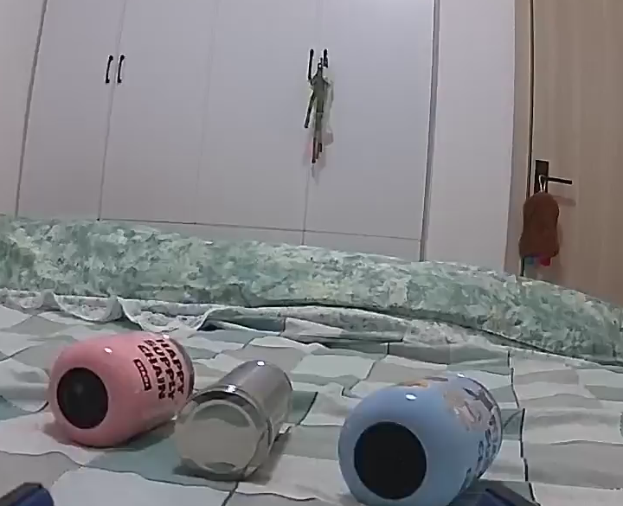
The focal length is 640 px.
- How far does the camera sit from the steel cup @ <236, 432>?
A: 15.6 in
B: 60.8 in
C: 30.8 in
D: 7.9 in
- A: 15.6 in
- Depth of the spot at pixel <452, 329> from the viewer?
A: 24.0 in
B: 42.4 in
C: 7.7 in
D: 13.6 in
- B: 42.4 in
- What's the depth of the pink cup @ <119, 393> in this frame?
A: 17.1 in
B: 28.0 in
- A: 17.1 in
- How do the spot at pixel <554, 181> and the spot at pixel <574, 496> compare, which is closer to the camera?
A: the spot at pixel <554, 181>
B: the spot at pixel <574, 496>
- B: the spot at pixel <574, 496>
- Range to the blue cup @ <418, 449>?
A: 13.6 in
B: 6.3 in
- A: 13.6 in
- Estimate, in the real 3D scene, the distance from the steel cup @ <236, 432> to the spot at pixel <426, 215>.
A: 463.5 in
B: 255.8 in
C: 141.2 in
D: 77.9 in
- D: 77.9 in
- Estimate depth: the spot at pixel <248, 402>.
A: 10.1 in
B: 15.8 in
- B: 15.8 in
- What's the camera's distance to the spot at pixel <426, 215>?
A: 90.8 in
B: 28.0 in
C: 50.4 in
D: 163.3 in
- A: 90.8 in
